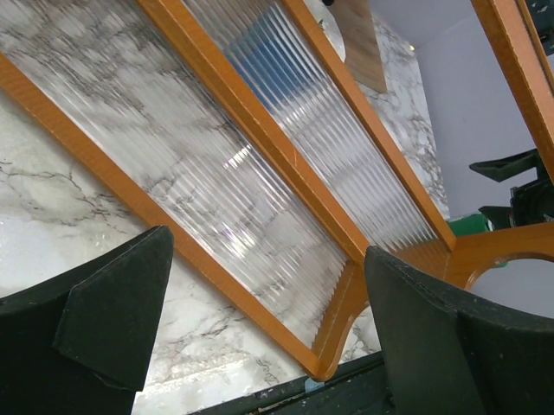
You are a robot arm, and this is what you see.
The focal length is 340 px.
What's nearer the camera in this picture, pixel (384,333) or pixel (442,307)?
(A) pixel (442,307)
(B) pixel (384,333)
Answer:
A
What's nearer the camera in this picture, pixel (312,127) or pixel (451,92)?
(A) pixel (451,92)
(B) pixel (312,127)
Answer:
B
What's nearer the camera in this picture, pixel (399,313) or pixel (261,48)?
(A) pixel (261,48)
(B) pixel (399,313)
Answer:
B
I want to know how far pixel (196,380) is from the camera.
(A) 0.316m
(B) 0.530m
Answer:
A
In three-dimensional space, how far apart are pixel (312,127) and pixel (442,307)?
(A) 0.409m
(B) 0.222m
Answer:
B
